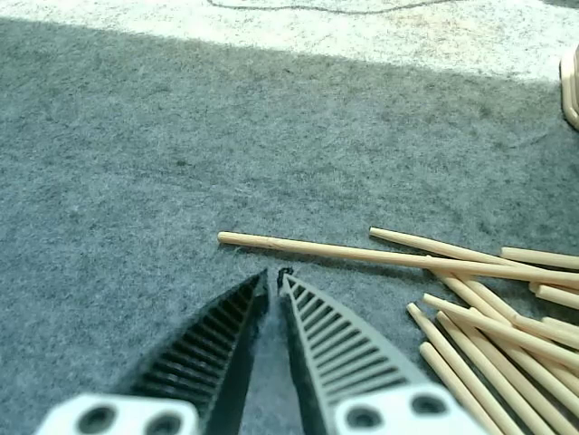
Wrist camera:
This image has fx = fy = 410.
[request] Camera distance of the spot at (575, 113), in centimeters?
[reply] 22.0
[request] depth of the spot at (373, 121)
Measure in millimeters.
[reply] 236
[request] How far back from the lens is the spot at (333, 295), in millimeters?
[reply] 187
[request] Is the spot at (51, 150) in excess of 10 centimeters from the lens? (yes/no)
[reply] Yes
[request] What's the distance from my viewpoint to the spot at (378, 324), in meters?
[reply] 0.179
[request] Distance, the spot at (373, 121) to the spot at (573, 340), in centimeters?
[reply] 14.3
